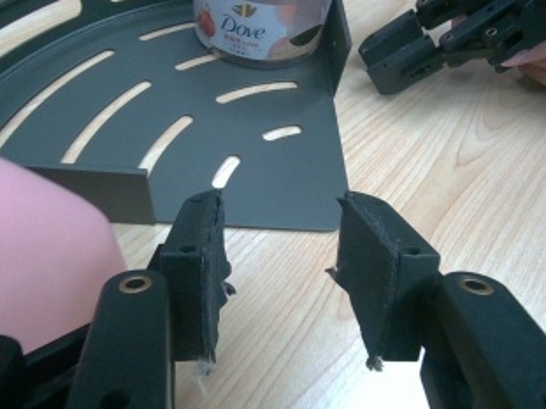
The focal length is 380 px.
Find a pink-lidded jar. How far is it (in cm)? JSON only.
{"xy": [258, 32], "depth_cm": 23.3}
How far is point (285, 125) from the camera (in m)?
0.230
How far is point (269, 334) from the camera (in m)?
0.162
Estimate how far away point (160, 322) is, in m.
0.062
